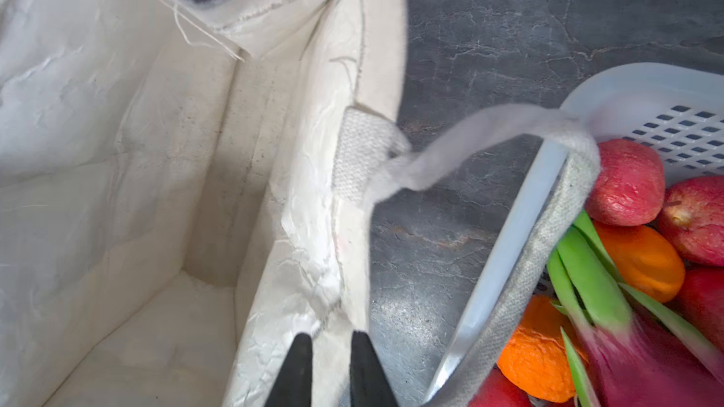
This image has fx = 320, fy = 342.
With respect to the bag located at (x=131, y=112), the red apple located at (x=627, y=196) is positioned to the right in the frame.
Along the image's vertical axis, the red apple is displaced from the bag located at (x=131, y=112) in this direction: down.
